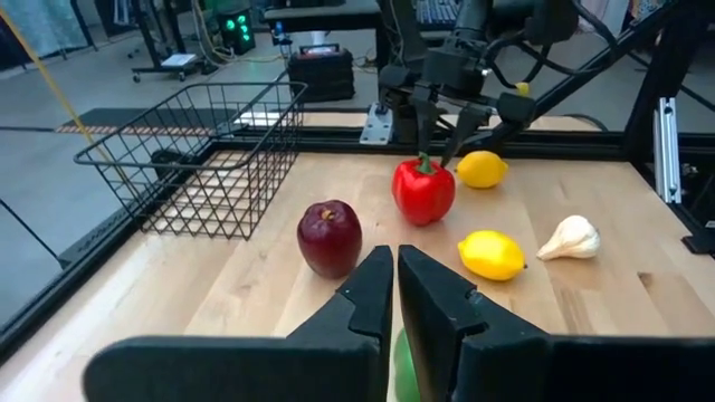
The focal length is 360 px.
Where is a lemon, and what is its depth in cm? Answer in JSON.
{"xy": [489, 252], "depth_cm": 37.8}
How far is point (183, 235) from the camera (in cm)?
49.0
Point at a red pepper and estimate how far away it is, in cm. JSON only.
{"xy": [422, 183], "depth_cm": 43.5}
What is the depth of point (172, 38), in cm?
459.5
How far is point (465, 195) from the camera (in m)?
0.529
